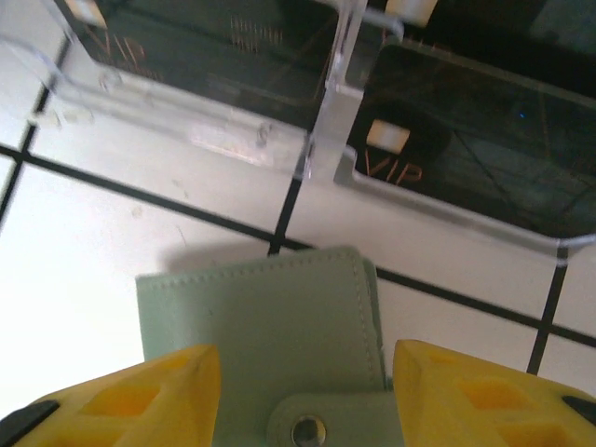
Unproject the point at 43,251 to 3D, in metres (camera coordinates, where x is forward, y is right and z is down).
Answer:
(0.133, -0.093, 0.009)

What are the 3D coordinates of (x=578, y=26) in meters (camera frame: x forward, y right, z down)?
(0.081, 0.062, -0.045)

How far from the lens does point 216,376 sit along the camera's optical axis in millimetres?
92

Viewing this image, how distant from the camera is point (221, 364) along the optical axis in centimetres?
11.2

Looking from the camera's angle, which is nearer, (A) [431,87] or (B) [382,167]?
(A) [431,87]

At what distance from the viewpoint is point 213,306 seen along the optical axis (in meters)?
0.114

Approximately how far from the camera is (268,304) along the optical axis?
0.113 metres

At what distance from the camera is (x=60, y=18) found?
138mm

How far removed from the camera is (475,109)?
0.092 m

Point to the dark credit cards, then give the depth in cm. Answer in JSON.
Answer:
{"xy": [466, 130], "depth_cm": 9.8}

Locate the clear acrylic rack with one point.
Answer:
[331,112]

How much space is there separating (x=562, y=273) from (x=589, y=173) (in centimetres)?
4.8

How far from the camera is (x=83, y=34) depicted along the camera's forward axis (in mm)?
120

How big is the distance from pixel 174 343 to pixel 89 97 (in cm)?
9.6

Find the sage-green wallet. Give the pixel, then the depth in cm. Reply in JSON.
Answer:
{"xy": [261, 307], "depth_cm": 11.3}

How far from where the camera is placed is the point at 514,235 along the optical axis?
0.131m

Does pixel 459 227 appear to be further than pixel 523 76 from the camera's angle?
Yes

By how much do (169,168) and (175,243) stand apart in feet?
0.091

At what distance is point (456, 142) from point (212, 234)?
85mm
